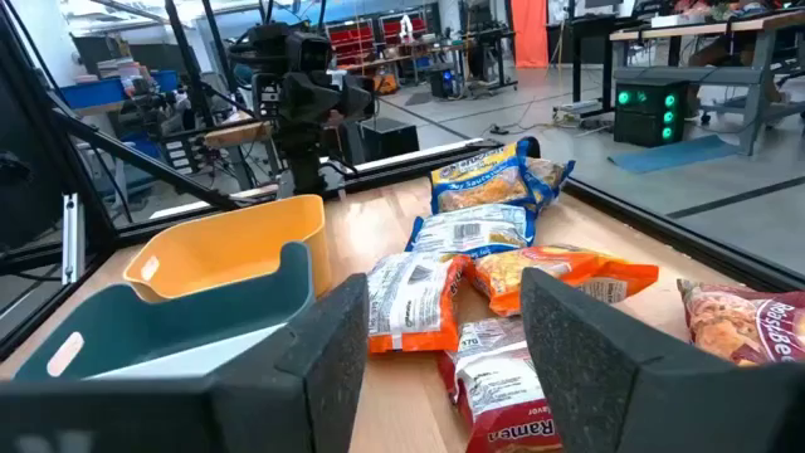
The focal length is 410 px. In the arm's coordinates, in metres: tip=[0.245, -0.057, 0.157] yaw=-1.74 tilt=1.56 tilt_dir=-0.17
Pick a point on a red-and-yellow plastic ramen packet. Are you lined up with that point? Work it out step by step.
Red-and-yellow plastic ramen packet: at (745, 321)
Going straight down, the gripper lands: below the image
Gap right in the image ≈ 0.195 m
Gap up in the image ≈ 0.126 m
Image right, in the arm's axes = (cos(yaw), sin(yaw)) = (cos(-1.74), sin(-1.74)) = (-0.168, -0.986)
Image up, in the arm's axes = (-sin(yaw), cos(yaw)) = (0.986, -0.168)
Move = gap right × image right + gap up × image up = 0.195 × (-0.168, -0.986) + 0.126 × (0.986, -0.168) = (0.091, -0.213) m
Goal = tip + move = (0.245, -0.057) + (0.091, -0.213) = (0.336, -0.270) m
Distance to move = √(0.091² + (-0.213)²) = 0.232 m
Lined up (within 0.02 m)? 0.232 ≥ 0.02, so no
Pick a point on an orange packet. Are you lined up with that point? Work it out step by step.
Orange packet: at (415, 278)
Going straight down, the gripper lands: below the image
Gap right in the image ≈ -0.016 m
Gap up in the image ≈ 0.229 m
Image right, in the arm's axes = (cos(yaw), sin(yaw)) = (cos(-1.74), sin(-1.74)) = (-0.168, -0.986)
Image up, in the arm's axes = (-sin(yaw), cos(yaw)) = (0.986, -0.168)
Move = gap right × image right + gap up × image up = -0.016 × (-0.168, -0.986) + 0.229 × (0.986, -0.168) = (0.228, -0.023) m
Goal = tip + move = (0.245, -0.057) + (0.228, -0.023) = (0.473, -0.080) m
Distance to move = √(0.228² + (-0.023)²) = 0.229 m
Lined up (within 0.02 m)? 0.229 ≥ 0.02, so no
